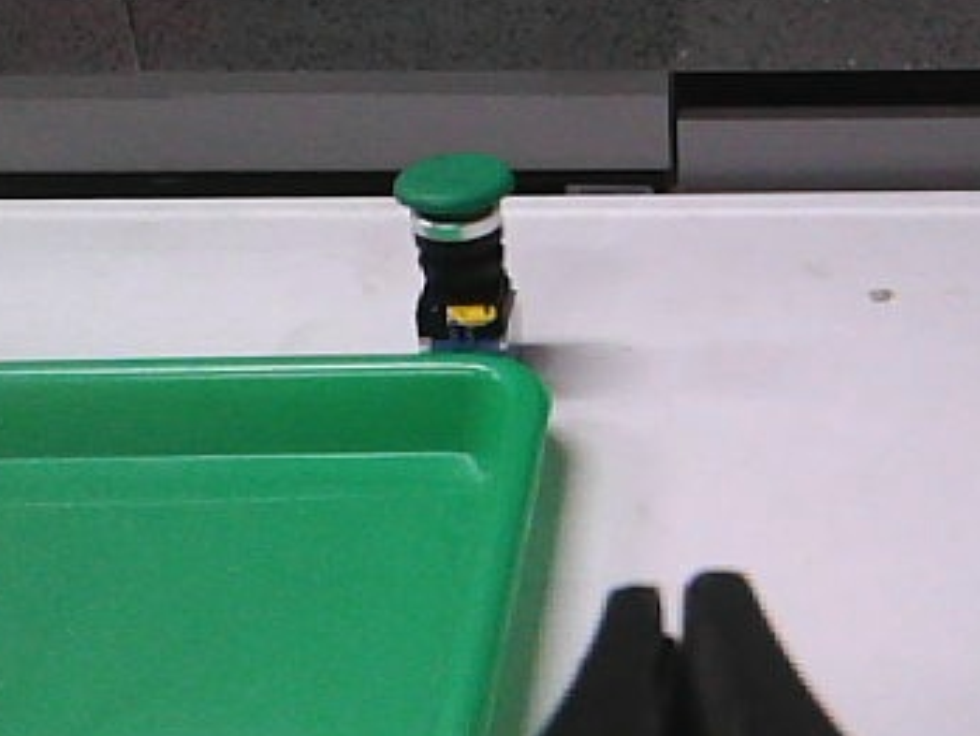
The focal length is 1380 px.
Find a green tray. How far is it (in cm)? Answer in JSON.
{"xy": [144, 636], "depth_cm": 37.3}
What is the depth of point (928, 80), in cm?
59.3
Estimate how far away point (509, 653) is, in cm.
35.6
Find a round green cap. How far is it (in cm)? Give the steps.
Position in the image: (461, 184)
Opposite edges: (397, 186), (512, 186)
Span in pixels = 512 - 397 = 115 px
Actual span ~ 3.6 cm
Depth = focal length * actual span / span in pixels = 1380 * 3.6 / 115 = 43.2 cm
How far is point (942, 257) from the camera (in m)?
0.55
